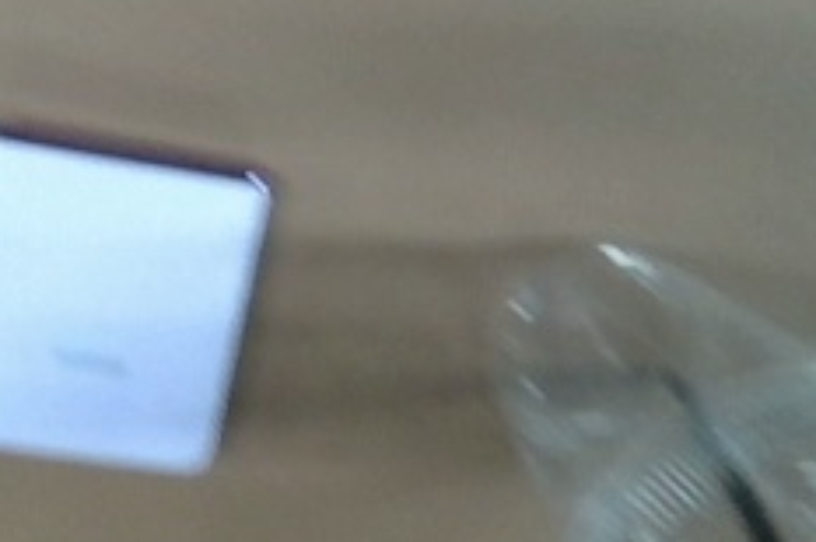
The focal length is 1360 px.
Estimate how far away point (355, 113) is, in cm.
37.0
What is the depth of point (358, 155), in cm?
37.3
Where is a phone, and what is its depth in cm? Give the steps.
Position in the image: (103, 305)
Edges: (74, 461), (128, 154)
Size in the image = sqrt((128 - 74)^2 + (461 - 154)^2) = 312 px
Real size ≈ 8.8 cm
Depth = focal length * real size / size in the image = 1360 * 8.8 / 312 = 38.4 cm
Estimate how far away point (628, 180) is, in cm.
38.1
